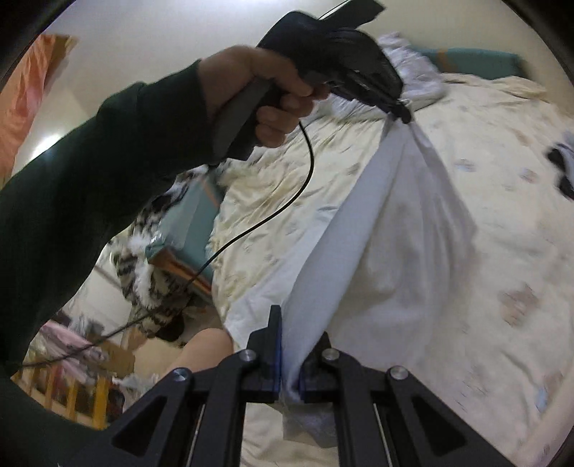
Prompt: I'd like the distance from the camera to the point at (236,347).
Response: Roughly 395 millimeters from the viewpoint.

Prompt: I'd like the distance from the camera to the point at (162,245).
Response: Roughly 449 millimeters from the viewpoint.

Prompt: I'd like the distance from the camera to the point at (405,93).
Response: Roughly 659 millimeters from the viewpoint.

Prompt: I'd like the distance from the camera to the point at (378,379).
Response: Roughly 66 millimeters from the viewpoint.

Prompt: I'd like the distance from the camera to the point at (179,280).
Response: Roughly 543 millimeters from the viewpoint.

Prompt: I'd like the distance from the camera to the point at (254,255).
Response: Roughly 561 millimeters from the viewpoint.

